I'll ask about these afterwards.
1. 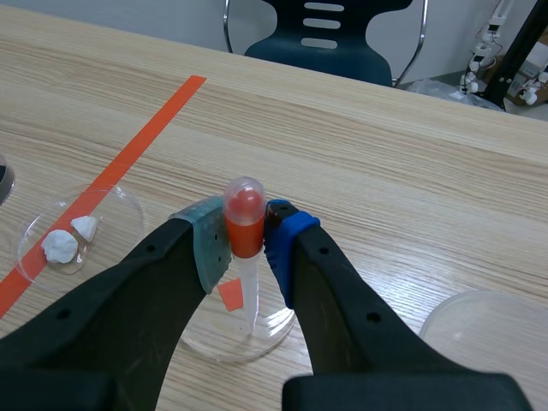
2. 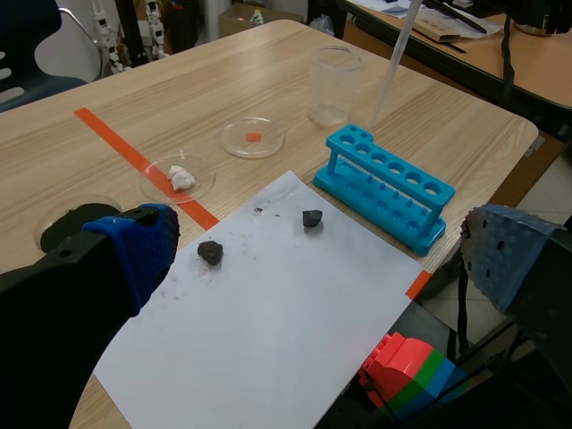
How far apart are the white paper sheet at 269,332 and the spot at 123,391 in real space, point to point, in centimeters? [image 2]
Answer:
12.9
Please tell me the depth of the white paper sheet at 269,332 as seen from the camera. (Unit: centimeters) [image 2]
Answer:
32.7
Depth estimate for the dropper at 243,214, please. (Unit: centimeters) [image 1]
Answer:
9.9
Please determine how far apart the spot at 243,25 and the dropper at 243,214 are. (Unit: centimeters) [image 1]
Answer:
108.2
